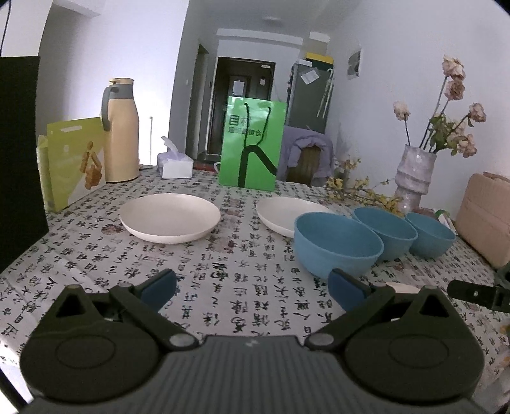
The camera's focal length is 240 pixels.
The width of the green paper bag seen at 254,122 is 0.175 m.
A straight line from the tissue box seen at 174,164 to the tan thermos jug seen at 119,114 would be 0.244 m long.
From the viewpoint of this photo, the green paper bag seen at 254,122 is 0.678 m away.
